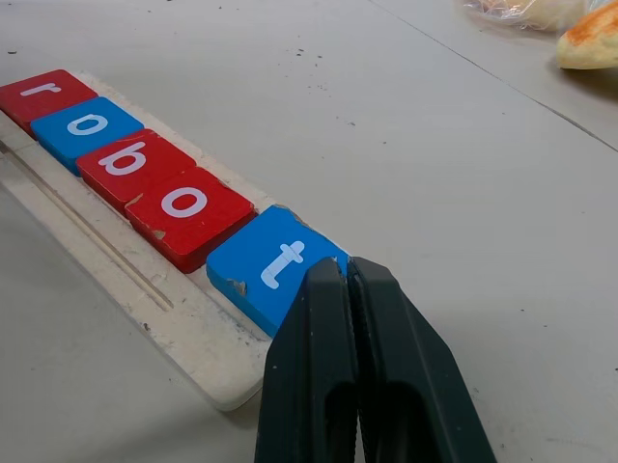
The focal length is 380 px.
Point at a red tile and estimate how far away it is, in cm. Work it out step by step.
Position in the image: (129, 166)
Edge pixels: (96, 190), (166, 141)
Size in the image = √((166 - 96)² + (190 - 141)²) = 85 px
Actual size ≈ 3.1 cm
Depth = focal length · actual size / size in the image = 380 · 3.1 / 85 = 13.9 cm
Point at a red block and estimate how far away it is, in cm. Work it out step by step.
Position in the image: (189, 212)
Edge pixels: (153, 245), (221, 182)
Size in the image = √((221 - 153)² + (245 - 182)²) = 93 px
Actual size ≈ 3.1 cm
Depth = focal length · actual size / size in the image = 380 · 3.1 / 93 = 12.7 cm
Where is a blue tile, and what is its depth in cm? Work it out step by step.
Position in the image: (268, 256)
Edge pixels: (233, 302), (314, 231)
Size in the image = √((314 - 233)² + (302 - 231)²) = 108 px
Actual size ≈ 3.2 cm
Depth = focal length · actual size / size in the image = 380 · 3.2 / 108 = 11.3 cm
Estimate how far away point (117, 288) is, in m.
0.11
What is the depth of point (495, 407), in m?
0.09
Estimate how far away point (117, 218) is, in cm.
12.6
